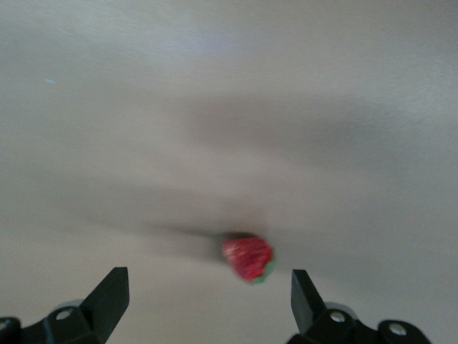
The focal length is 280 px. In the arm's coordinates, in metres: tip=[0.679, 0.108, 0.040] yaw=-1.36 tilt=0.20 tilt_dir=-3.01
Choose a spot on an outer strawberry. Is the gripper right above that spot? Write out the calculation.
Outer strawberry: pixel (248, 254)
Where the gripper would land: (216, 236)
Error right in the image ≈ 0.023 m
Error up in the image ≈ -0.004 m
Image right, in the arm's axes = (cos(yaw), sin(yaw)) = (cos(-1.36), sin(-1.36)) = (0.209, -0.978)
Image up, in the arm's axes = (-sin(yaw), cos(yaw)) = (0.978, 0.209)
Move = error right × image right + error up × image up = 0.023 × (0.209, -0.978) + (-0.004) × (0.978, 0.209) = (0.001, -0.023) m
Goal = tip + move = (0.679, 0.108) + (0.001, -0.023) = (0.680, 0.085) m
Distance to move = √(0.001² + (-0.023)²) = 0.023 m
Lined up (within 0.02 m)? 0.023 ≥ 0.02, so no
